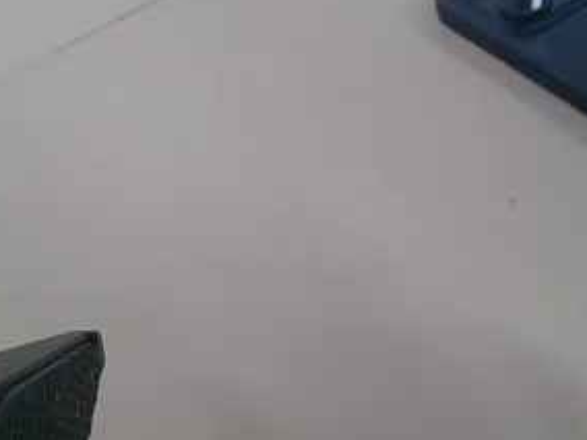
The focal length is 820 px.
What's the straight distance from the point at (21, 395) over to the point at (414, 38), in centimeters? 20.9 cm
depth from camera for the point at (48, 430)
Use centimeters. 8.2 cm
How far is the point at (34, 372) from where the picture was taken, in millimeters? 81 mm
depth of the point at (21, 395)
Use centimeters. 7.5 cm
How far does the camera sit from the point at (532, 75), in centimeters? 23.2 cm
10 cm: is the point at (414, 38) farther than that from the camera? yes
